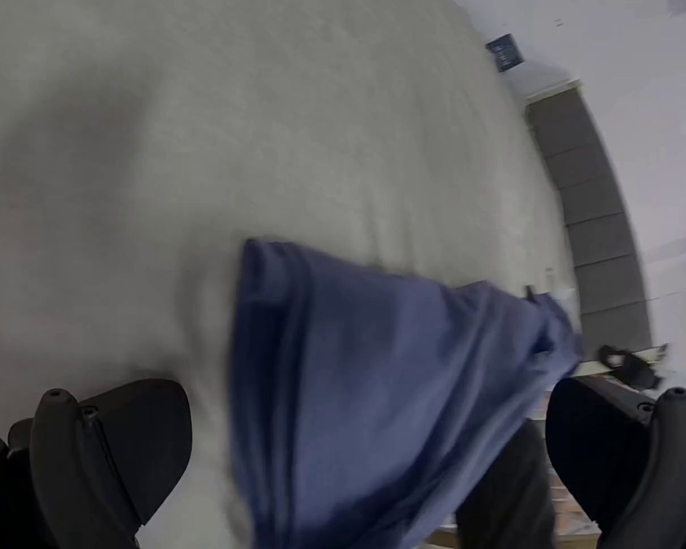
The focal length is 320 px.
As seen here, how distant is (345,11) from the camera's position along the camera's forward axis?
0.181m

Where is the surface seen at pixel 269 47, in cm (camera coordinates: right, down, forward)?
(-3.7, -10.4, 12.2)

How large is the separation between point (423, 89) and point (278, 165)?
0.770 ft

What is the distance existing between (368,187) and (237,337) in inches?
4.43

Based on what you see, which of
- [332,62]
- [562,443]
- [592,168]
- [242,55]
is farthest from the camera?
[592,168]

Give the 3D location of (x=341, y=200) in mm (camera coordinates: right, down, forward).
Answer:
(-1, -36, 155)

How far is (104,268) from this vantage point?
71mm

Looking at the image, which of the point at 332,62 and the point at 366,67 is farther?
the point at 366,67

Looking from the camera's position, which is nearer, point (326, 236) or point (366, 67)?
point (326, 236)

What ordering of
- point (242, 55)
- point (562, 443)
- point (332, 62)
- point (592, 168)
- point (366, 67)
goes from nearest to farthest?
point (562, 443), point (242, 55), point (332, 62), point (366, 67), point (592, 168)

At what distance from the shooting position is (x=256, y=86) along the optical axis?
11.6 cm

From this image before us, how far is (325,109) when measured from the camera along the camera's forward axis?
15.1cm

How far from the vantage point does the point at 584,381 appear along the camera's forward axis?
0.222ft

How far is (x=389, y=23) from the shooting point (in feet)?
0.808

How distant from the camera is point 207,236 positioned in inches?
3.86

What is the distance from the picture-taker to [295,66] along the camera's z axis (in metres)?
0.136

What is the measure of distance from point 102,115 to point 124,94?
11 mm

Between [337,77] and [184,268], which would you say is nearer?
[184,268]

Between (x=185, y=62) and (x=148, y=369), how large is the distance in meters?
0.102

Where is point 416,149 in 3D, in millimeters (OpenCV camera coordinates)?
(57, -98, 235)

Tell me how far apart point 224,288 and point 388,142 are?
15.5 centimetres

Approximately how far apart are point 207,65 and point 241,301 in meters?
0.088

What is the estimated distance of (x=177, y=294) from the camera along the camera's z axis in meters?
0.089
